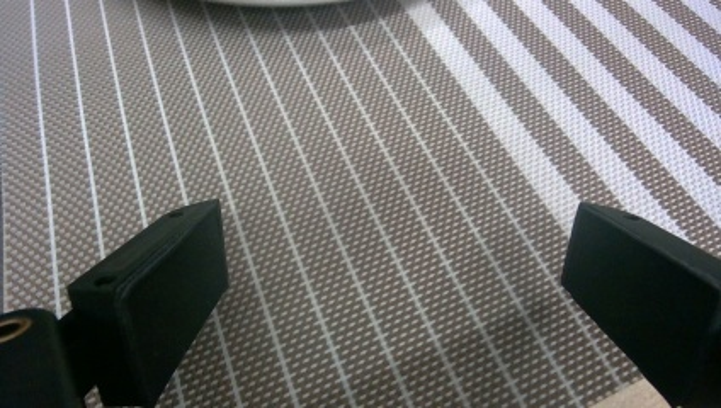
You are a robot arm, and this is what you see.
Say which is more distant from the camera: the spot at (x=682, y=152) or the spot at (x=558, y=320). Tell me briefly. -> The spot at (x=682, y=152) is deeper.
Distance of the spot at (x=261, y=369) from the lens? Tell me briefly. -> Roughly 0.093 m from the viewpoint.
Not the pixel distance, the real one: how far is the spot at (x=283, y=184) from the spot at (x=500, y=58)? Tell me briefly. -> Around 0.096 m, point to point.
Check whether the distance from the camera to the spot at (x=500, y=58) exceeds 0.2 m. -> No
Camera-to-spot at (x=351, y=184) range? Tell me briefly. -> Estimated at 0.116 m.
Which is farther away in this picture, the spot at (x=626, y=301) or the spot at (x=283, y=184)? Tell me briefly. -> The spot at (x=283, y=184).
Quick check: how far is the spot at (x=261, y=369) from the spot at (x=682, y=152)? Tell me briefly. -> It's about 0.150 m.
how far is the spot at (x=351, y=184) from the spot at (x=558, y=320) in real life
Tell me briefly. -> 0.070 m
